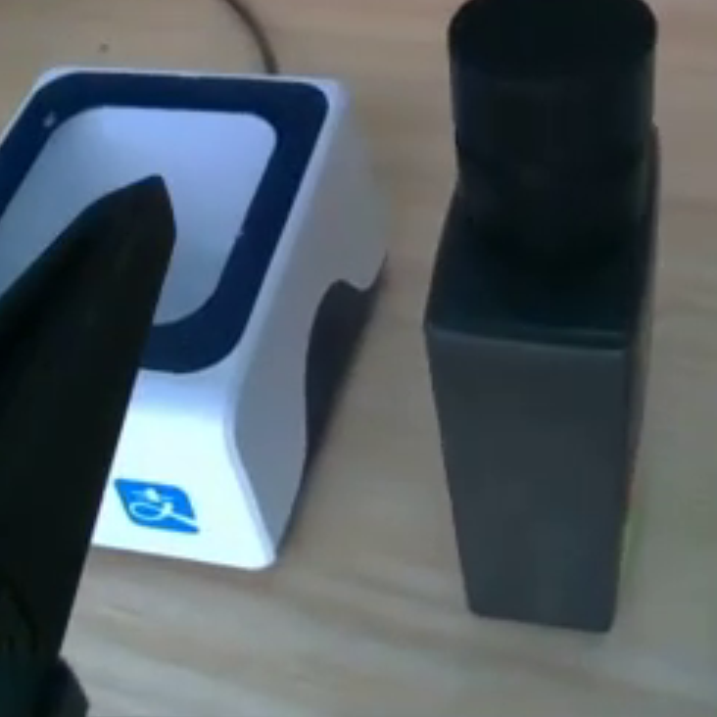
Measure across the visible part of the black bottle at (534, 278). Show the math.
Physical size ≈ 3.2 cm
Endpoints: (437, 271), (651, 288)
Size in the image = sqrt((651 - 437)^2 + (288 - 271)^2) = 215 px
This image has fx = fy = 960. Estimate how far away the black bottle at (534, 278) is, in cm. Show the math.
Distance from the camera = focal length * physical size / size in the image = 960 * 3.2 / 215 = 14.3 cm
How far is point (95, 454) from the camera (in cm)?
9.4
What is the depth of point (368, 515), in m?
0.22
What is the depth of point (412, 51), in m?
0.36
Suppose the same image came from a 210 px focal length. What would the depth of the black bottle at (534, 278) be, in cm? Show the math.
Distance from the camera = focal length * physical size / size in the image = 210 * 3.2 / 215 = 3.1 cm
